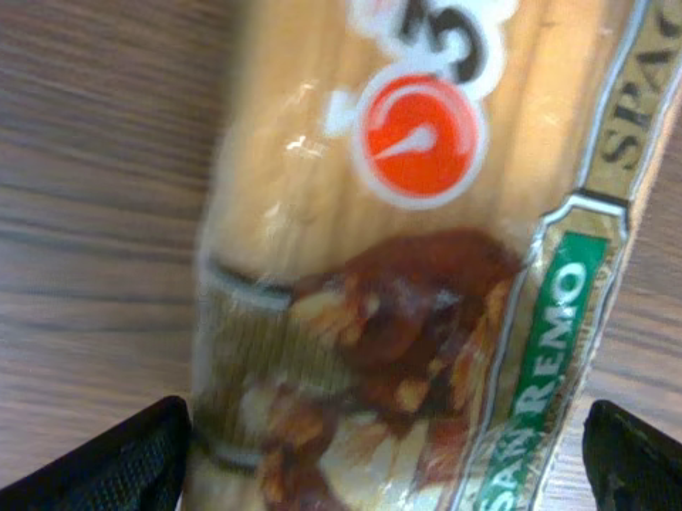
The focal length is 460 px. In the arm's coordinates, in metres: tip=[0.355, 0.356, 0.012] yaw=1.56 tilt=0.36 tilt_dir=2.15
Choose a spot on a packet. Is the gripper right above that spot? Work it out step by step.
Packet: at (442, 144)
Spot straight below the gripper: (385, 422)
Gap right in the image: about 0.006 m
Gap up in the image: about 0.056 m
Image right, in the arm's axes = (cos(yaw), sin(yaw)) = (cos(1.56), sin(1.56)) = (0.011, 1.000)
Image up, in the arm's axes = (-sin(yaw), cos(yaw)) = (-1.000, 0.011)
Move = gap right * image right + gap up * image up = 0.006 * (0.011, 1.000) + 0.056 * (-1.000, 0.011) = (-0.056, 0.007) m
Target = tip + move = (0.355, 0.356) + (-0.056, 0.007) = (0.299, 0.363) m
Distance to move = sqrt((-0.056)^2 + 0.007^2) = 0.056 m
Lined up (within 0.02 m)? 0.056 >= 0.02, so no
